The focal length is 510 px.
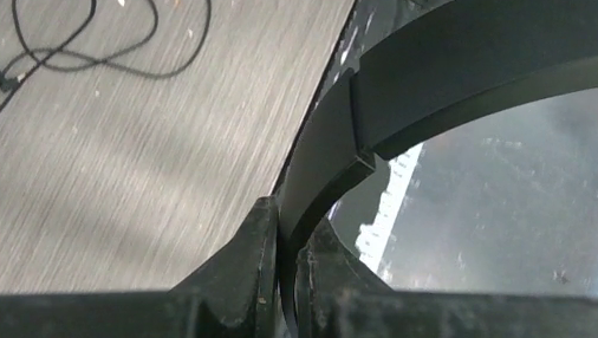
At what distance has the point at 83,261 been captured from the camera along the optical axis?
409 mm

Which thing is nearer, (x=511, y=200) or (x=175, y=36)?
(x=175, y=36)

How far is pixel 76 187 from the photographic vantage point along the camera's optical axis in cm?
40.7

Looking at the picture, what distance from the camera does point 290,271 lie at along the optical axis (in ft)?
0.33

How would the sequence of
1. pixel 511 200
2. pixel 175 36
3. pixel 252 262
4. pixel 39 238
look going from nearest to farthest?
1. pixel 252 262
2. pixel 39 238
3. pixel 175 36
4. pixel 511 200

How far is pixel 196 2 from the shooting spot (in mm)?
447

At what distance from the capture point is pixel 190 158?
445 mm

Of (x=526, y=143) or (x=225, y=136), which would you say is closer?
(x=225, y=136)

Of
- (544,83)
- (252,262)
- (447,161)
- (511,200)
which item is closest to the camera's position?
(544,83)

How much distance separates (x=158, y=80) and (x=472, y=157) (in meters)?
0.34

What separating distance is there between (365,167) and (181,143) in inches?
14.70

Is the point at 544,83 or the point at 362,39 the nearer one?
the point at 544,83

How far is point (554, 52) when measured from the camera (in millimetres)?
71

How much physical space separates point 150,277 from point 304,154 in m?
0.36

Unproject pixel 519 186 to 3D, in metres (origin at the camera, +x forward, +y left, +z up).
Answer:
(0.596, -0.256, -0.020)

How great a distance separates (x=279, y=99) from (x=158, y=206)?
0.15 metres

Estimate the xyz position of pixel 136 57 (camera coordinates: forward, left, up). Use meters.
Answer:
(0.426, 0.137, 0.095)

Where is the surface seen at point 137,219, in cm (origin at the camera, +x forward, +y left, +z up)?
(42.6, 13.5, -4.2)

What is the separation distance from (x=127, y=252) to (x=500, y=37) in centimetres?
39.7

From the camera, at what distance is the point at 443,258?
549 mm

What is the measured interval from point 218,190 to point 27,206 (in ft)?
0.50

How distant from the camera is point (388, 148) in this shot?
0.08 metres

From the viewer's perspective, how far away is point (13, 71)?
0.39 metres
